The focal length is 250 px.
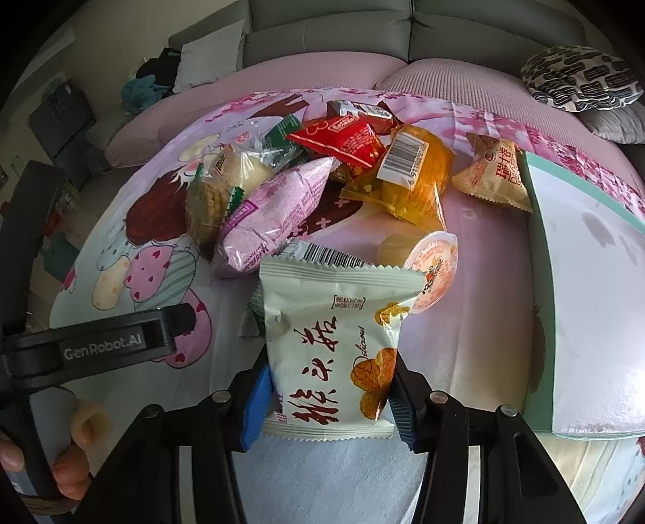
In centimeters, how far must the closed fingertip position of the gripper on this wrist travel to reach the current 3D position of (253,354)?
4.5

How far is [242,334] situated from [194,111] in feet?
2.59

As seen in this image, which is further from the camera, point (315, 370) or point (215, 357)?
point (215, 357)

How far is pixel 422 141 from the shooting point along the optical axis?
149 millimetres

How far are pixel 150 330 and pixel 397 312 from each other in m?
0.10

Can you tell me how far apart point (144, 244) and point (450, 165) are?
0.947ft

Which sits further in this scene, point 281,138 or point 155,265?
point 281,138

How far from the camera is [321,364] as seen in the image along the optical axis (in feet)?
0.30

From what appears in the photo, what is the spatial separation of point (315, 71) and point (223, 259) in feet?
2.13

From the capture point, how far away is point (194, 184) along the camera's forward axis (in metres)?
0.17

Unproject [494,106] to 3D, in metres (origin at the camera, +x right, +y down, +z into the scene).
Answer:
(0.295, -0.314, 0.274)

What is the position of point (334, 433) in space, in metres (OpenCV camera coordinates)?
(0.003, 0.066, 0.096)

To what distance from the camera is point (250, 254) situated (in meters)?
0.13

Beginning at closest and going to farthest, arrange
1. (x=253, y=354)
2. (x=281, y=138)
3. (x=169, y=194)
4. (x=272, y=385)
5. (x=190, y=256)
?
(x=272, y=385)
(x=253, y=354)
(x=190, y=256)
(x=281, y=138)
(x=169, y=194)

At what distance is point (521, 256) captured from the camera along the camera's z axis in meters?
0.14

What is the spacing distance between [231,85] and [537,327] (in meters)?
0.92

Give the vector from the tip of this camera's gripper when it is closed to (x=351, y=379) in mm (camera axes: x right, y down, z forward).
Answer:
(8, 0, -39)

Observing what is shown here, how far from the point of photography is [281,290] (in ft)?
0.32

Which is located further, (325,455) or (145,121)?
(145,121)

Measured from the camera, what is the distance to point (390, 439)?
103mm

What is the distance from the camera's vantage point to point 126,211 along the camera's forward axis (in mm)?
241

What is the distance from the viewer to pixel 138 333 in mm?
73

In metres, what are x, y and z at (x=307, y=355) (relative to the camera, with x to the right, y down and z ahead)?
(-0.008, 0.027, 0.093)

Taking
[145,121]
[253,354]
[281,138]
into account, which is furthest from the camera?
[145,121]

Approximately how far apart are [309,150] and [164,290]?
159 mm

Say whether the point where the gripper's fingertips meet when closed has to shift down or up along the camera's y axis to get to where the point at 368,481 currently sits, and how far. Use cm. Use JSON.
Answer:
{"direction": "down", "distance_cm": 6.2}

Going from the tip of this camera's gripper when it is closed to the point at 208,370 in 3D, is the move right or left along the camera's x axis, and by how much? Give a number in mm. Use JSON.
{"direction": "left", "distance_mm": 75}
